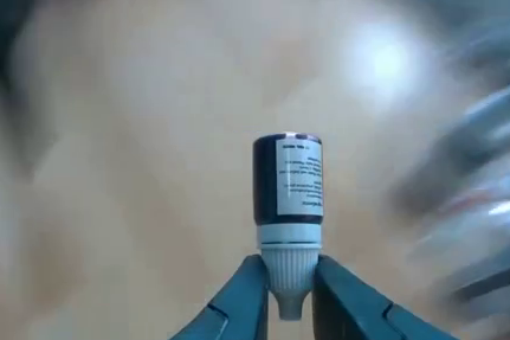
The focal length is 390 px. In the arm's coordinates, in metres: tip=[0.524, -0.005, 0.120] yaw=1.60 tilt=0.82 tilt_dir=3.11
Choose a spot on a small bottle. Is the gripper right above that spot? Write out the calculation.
Small bottle: pixel (289, 212)
Where the gripper would land: (297, 278)
Gap right in the picture ≈ -0.005 m
Gap up in the picture ≈ 0.009 m
Picture right, in the arm's axes = (cos(yaw), sin(yaw)) = (cos(1.60), sin(1.60)) = (-0.029, 1.000)
Picture up, in the arm's axes = (-sin(yaw), cos(yaw)) = (-1.000, -0.029)
Move = gap right · picture right + gap up · picture up = -0.005 · (-0.029, 1.000) + 0.009 · (-1.000, -0.029) = (-0.009, -0.005) m
Target = tip + move = (0.524, -0.005) + (-0.009, -0.005) = (0.515, -0.010) m
Length of the move = √((-0.009)² + (-0.005)²) = 0.010 m
Lined up (within 0.02 m)? 0.010 < 0.02, so yes
